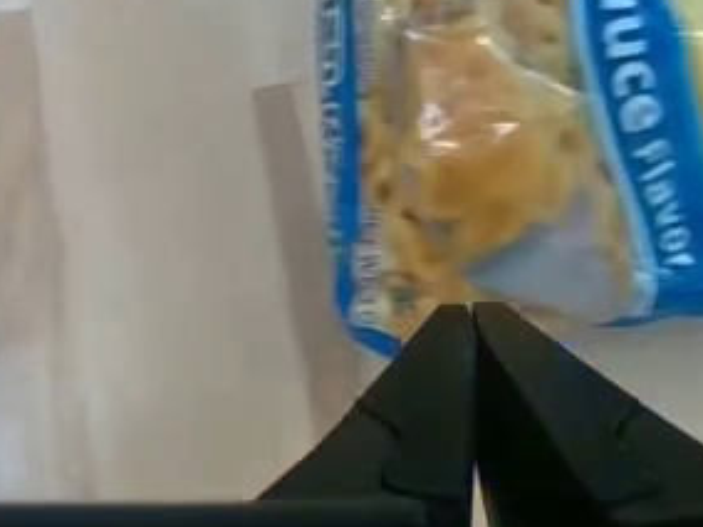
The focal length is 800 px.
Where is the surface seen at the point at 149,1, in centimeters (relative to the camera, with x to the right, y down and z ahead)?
(-4.5, -5.8, 17.7)

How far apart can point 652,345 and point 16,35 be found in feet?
0.508

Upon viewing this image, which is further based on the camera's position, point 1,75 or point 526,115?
point 1,75

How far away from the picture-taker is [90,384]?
0.548 feet

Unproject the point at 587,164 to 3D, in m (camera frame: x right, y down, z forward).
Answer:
(0.041, -0.017, 0.134)

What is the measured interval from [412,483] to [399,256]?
8.2 cm

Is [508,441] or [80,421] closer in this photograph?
[508,441]

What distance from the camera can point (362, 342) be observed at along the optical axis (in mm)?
156

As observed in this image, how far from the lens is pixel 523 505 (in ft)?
0.261

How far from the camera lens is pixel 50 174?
6.74 inches

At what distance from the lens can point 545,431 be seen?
71mm

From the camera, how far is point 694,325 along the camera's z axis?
17.8 centimetres

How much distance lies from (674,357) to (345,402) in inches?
2.91

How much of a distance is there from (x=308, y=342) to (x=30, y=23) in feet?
0.300

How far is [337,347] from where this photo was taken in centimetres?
17.1

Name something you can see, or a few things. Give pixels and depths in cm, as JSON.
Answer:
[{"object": "ramen packet", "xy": [587, 45], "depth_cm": 13.0}]

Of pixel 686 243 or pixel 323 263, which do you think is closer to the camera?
pixel 686 243

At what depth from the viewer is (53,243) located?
6.68 inches
